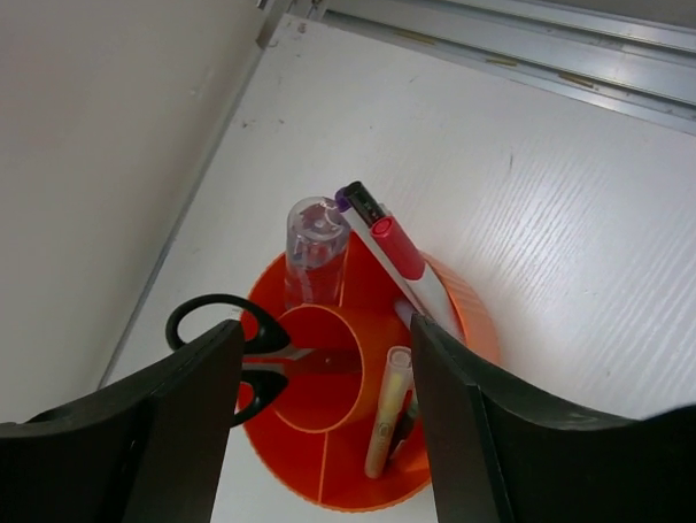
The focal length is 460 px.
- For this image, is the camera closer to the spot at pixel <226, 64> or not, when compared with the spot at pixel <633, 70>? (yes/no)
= No
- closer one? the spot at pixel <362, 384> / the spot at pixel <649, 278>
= spot at pixel <362, 384>
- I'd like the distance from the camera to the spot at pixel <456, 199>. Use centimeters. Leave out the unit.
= 32.5
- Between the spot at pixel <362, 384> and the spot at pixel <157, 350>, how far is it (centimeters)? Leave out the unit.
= 32.4
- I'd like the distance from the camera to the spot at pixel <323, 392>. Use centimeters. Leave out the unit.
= 24.4
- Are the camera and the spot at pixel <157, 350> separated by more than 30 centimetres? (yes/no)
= Yes
